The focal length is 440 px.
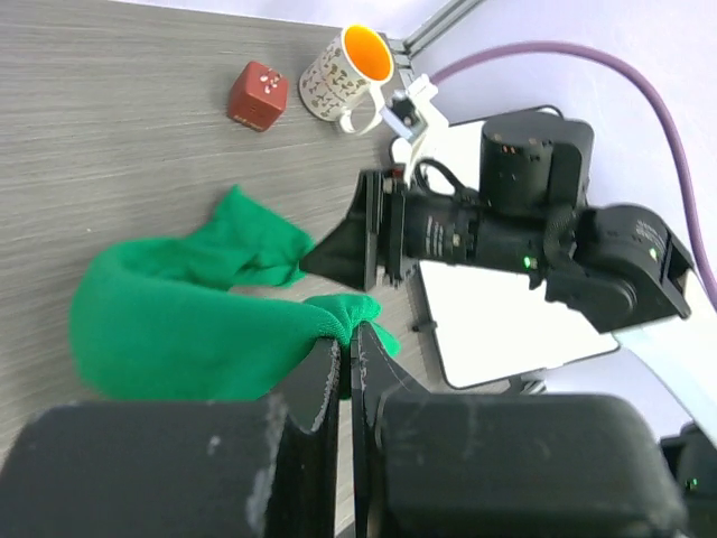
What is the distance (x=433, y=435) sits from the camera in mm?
33

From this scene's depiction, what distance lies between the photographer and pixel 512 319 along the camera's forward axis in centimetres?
68.8

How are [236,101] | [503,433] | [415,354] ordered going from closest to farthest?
1. [503,433]
2. [236,101]
3. [415,354]

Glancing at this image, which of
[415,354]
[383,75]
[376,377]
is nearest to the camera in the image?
[376,377]

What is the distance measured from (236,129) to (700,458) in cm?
61.0

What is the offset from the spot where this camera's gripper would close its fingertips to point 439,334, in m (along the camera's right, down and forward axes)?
(0.128, 0.080, 0.535)

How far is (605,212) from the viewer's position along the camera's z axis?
0.31m

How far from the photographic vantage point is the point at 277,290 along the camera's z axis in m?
0.56

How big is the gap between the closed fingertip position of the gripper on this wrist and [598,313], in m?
0.22

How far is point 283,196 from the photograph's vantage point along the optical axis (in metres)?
0.60

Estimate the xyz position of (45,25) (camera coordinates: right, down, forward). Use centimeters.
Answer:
(-33.2, -26.0, 46.0)

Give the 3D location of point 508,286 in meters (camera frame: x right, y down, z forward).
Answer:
(0.234, 0.024, 0.693)

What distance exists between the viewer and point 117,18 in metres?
0.51

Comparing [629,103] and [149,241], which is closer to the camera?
[149,241]

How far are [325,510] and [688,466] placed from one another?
1.475 ft

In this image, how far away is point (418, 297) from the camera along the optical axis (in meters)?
0.71

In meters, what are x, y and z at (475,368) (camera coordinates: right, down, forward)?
(0.180, 0.150, 0.680)

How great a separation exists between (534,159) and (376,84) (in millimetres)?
374

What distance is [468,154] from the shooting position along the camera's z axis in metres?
0.71

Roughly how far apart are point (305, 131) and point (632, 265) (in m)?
0.50

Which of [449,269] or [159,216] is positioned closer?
[159,216]

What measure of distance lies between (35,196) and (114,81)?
16.2 cm

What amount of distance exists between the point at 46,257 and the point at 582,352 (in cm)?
71.9

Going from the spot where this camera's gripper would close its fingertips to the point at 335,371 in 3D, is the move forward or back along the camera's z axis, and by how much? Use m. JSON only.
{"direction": "back", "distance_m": 0.049}

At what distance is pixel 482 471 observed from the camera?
1.21 inches

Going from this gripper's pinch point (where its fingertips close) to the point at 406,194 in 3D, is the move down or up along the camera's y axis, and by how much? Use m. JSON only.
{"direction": "up", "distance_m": 0.078}
